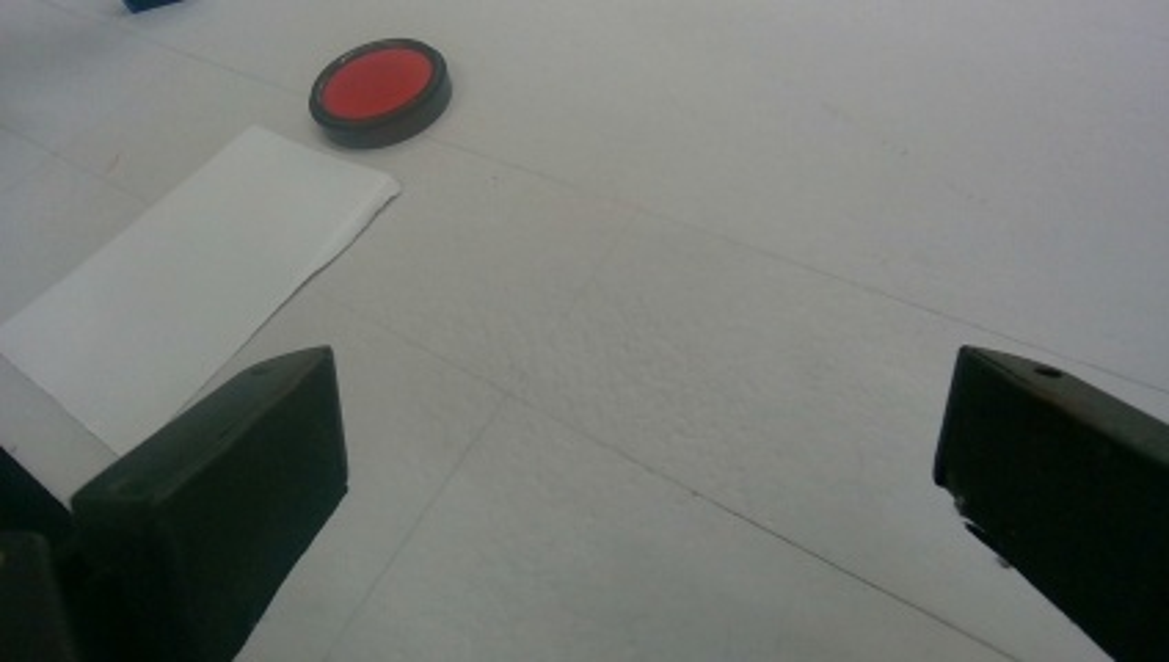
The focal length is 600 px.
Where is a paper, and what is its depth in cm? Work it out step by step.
Pixel: (122, 337)
Edges: (58, 398), (311, 153)
Span in the image = √((311 - 58)² + (398 - 153)²) = 352 px
Real span ≈ 14.4 cm
Depth = focal length · real span / span in the image = 600 · 14.4 / 352 = 24.5 cm
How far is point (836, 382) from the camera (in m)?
0.19
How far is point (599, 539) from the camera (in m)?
0.17
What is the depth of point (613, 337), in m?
0.21
